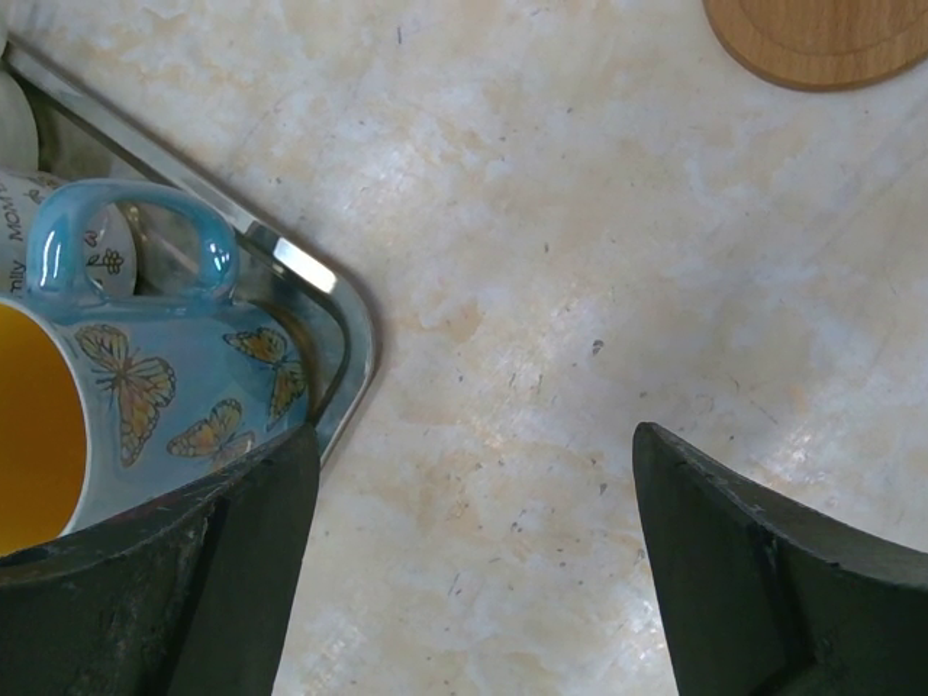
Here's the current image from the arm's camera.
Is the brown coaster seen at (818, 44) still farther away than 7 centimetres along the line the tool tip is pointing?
yes
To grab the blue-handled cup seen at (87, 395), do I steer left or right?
left
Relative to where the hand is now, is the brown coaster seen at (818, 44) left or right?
right
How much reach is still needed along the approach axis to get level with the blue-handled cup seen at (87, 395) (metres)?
about 0.027 metres
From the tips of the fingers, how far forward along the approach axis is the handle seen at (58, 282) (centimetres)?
about 6.4 centimetres
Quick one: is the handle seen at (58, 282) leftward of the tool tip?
yes
